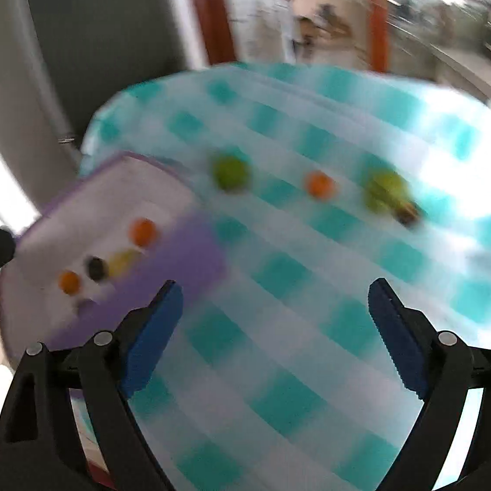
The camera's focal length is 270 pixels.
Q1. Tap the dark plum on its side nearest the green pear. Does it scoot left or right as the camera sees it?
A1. left

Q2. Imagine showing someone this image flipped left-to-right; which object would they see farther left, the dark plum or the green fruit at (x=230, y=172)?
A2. the green fruit

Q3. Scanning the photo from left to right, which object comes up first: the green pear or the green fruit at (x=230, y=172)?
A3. the green fruit

